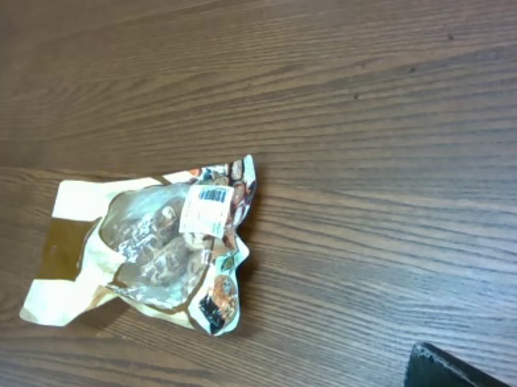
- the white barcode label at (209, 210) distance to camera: 35.8 cm
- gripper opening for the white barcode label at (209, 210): 4.3 cm
